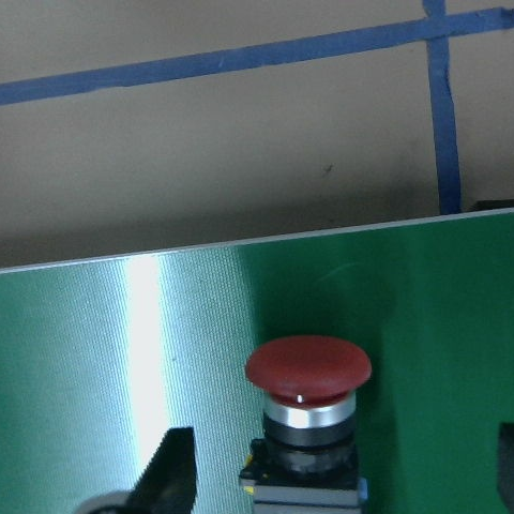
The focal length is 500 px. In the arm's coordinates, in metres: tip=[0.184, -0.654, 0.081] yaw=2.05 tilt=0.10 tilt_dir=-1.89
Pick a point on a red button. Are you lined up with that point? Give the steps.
Red button: at (310, 369)
Going straight down, the gripper lands at: (342, 436)
Error right in the image ≈ -0.009 m
Error up in the image ≈ 0.023 m
Image right, in the arm's axes = (cos(yaw), sin(yaw)) = (cos(2.05), sin(2.05)) = (-0.461, 0.887)
Image up, in the arm's axes = (-sin(yaw), cos(yaw)) = (-0.887, -0.461)
Move = error right · image right + error up · image up = -0.009 · (-0.461, 0.887) + 0.023 · (-0.887, -0.461) = (-0.016, -0.019) m
Target = tip + move = (0.184, -0.654) + (-0.016, -0.019) = (0.168, -0.673) m
Length of the move = √((-0.016)² + (-0.019)²) = 0.025 m
Lined up (within 0.02 m)? 0.025 ≥ 0.02, so no
